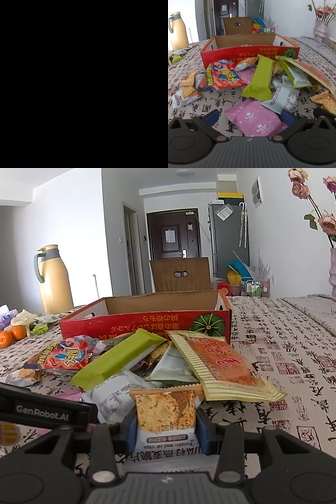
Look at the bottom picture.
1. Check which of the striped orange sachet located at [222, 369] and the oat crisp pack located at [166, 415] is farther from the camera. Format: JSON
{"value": "striped orange sachet"}
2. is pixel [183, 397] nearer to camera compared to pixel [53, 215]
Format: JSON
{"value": true}
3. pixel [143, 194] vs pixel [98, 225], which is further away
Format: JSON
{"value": "pixel [143, 194]"}
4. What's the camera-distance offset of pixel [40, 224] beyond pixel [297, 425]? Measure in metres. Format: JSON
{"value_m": 2.481}
